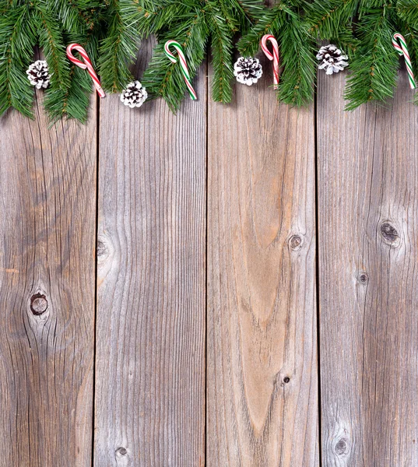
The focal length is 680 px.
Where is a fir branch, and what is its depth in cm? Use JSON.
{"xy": [171, 71], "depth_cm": 84.2}
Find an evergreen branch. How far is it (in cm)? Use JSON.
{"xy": [373, 61], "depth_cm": 81.5}
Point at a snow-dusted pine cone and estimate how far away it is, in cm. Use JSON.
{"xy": [331, 59], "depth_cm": 83.9}
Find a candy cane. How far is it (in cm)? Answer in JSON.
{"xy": [181, 64], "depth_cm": 82.6}
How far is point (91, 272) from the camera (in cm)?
88.1
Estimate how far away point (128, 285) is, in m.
0.880
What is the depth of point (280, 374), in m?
0.875
